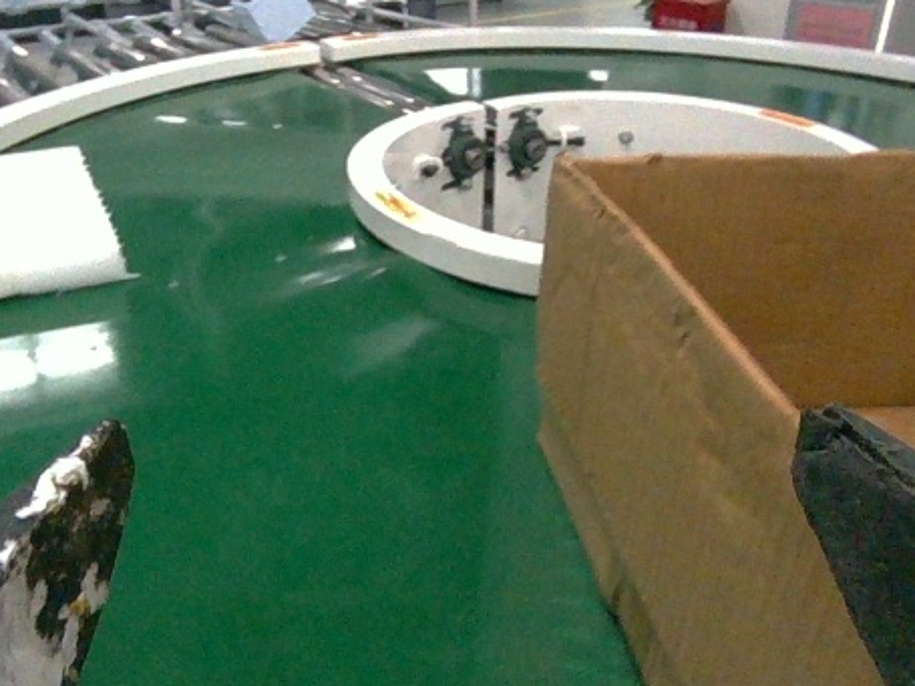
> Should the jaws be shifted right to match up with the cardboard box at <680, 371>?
Yes
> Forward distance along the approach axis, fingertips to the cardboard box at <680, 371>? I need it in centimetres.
16.2 cm
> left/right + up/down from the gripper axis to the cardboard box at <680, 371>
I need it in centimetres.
Right by 9.3 cm, then down by 11.7 cm
